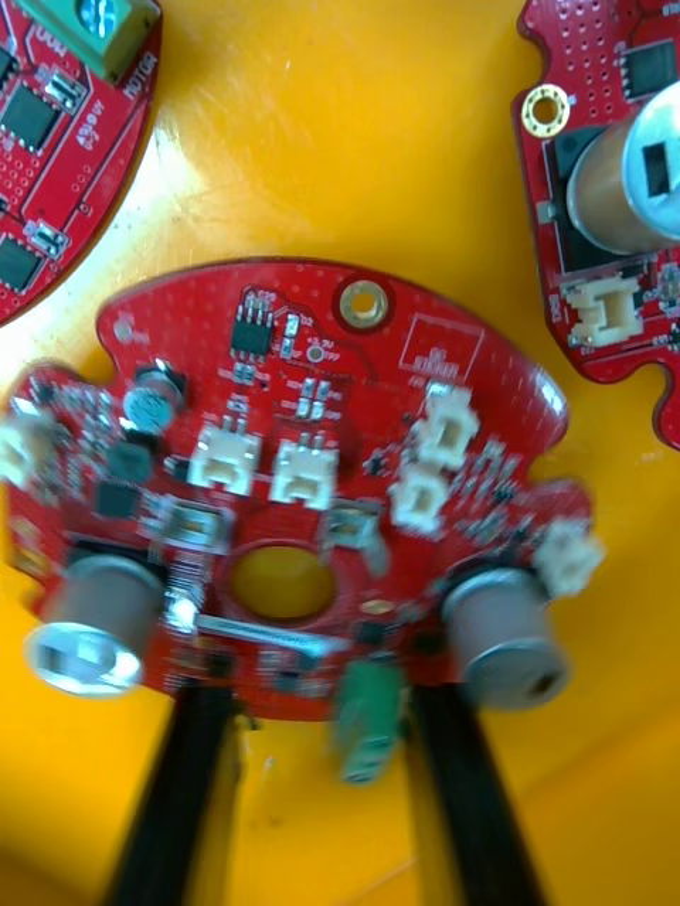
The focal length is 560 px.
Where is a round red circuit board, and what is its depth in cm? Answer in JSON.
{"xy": [303, 373], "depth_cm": 7.4}
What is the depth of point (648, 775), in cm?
11.3
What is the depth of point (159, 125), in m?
0.075
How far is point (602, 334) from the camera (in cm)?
6.9
